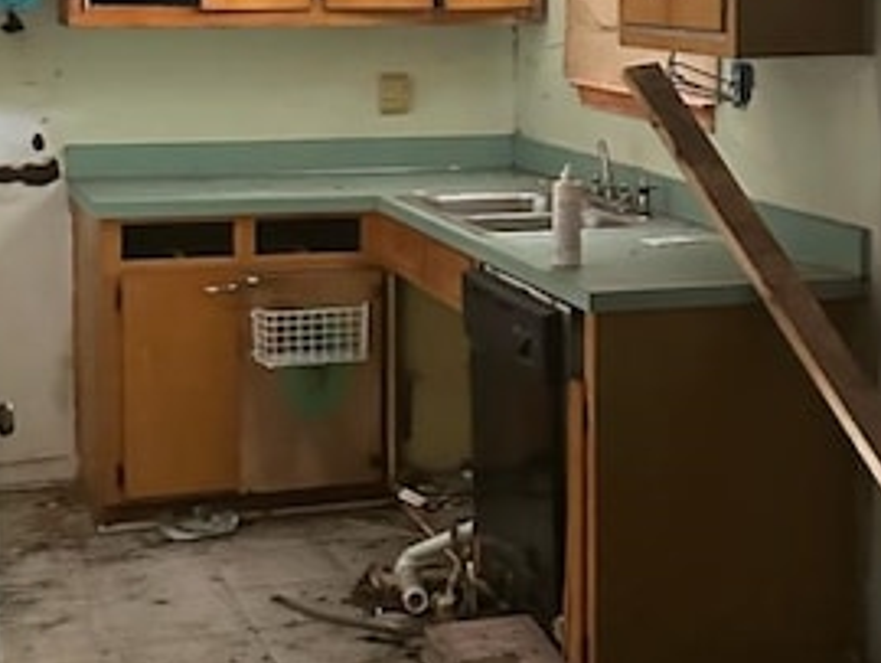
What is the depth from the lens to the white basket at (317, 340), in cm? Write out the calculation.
Opposite edges: (249, 340), (370, 334)
Real size parallel to the image plane: about 32.7 cm
Size in pixels = sqrt((370 - 249)^2 + (340 - 334)^2) = 121 px
Focal length: about 1970 px
Depth = focal length * real size / size in pixels = 1970 * 32.7 / 121 = 532.4 cm
